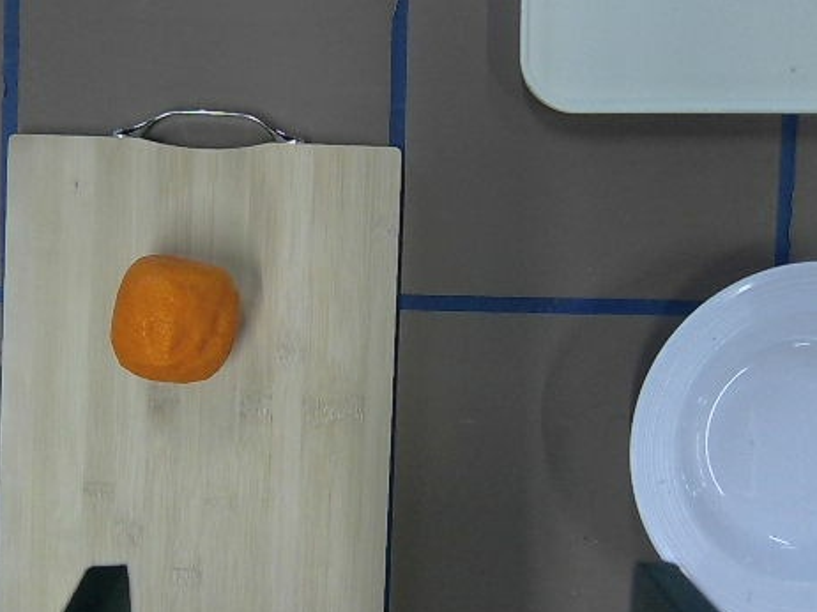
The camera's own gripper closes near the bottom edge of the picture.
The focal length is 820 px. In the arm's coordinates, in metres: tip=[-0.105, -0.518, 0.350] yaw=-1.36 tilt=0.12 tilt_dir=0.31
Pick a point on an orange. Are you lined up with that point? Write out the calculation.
Orange: pixel (177, 313)
Spot straight below the gripper: (338, 393)
Error right in the picture ≈ -0.086 m
Error up in the picture ≈ 0.053 m
Picture right, in the arm's axes = (cos(yaw), sin(yaw)) = (cos(-1.36), sin(-1.36)) = (0.209, -0.978)
Picture up, in the arm's axes = (-sin(yaw), cos(yaw)) = (0.978, 0.209)
Move = error right × picture right + error up × picture up = -0.086 × (0.209, -0.978) + 0.053 × (0.978, 0.209) = (0.034, 0.095) m
Goal = tip + move = (-0.105, -0.518) + (0.034, 0.095) = (-0.071, -0.423) m
Distance to move = √(0.034² + 0.095²) = 0.101 m
Lined up (within 0.02 m)? 0.101 ≥ 0.02, so no
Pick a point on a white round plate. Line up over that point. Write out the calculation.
White round plate: pixel (750, 411)
Spot straight below the gripper: (338, 393)
Error right in the picture ≈ 0.256 m
Error up in the picture ≈ -0.017 m
Picture right, in the arm's axes = (cos(yaw), sin(yaw)) = (cos(-1.36), sin(-1.36)) = (0.209, -0.978)
Picture up, in the arm's axes = (-sin(yaw), cos(yaw)) = (0.978, 0.209)
Move = error right × picture right + error up × picture up = 0.256 × (0.209, -0.978) + (-0.017) × (0.978, 0.209) = (0.037, -0.254) m
Goal = tip + move = (-0.105, -0.518) + (0.037, -0.254) = (-0.068, -0.772) m
Distance to move = √(0.037² + (-0.254)²) = 0.257 m
Already lined up (within 0.02 m)? 0.257 ≥ 0.02, so no
